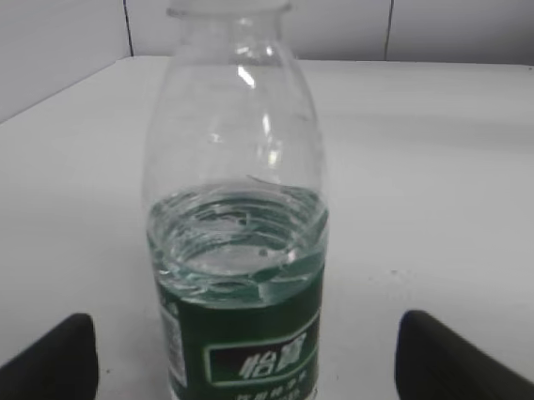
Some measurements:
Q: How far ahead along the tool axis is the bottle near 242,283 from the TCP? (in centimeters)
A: I'd say 1.2 cm.
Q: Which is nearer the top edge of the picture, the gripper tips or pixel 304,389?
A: The gripper tips are closer to the top edge than pixel 304,389.
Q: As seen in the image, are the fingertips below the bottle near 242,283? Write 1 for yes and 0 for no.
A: 1.
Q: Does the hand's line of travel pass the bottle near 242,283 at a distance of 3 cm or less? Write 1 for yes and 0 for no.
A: 1
